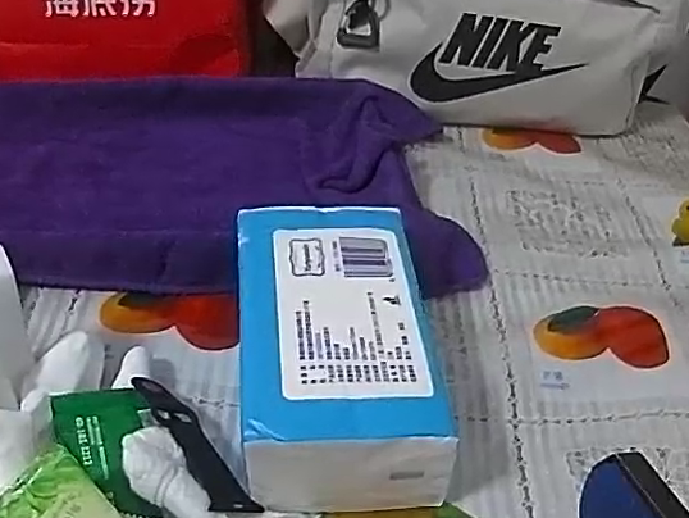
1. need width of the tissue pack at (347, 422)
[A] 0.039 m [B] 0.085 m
[B] 0.085 m
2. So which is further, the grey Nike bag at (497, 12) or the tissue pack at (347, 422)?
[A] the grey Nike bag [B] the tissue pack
[A] the grey Nike bag
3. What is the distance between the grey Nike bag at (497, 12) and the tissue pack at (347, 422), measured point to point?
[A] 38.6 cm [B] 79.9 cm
[A] 38.6 cm
